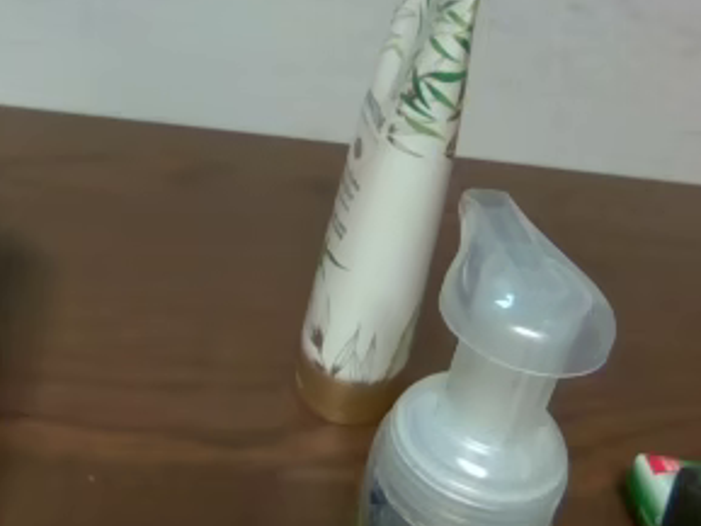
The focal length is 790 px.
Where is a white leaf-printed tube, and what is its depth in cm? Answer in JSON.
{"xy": [382, 233], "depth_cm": 30.3}
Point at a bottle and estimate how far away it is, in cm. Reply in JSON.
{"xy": [466, 459], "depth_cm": 16.6}
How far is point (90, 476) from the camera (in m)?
0.31
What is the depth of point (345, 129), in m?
0.62
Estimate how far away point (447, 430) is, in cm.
16.9
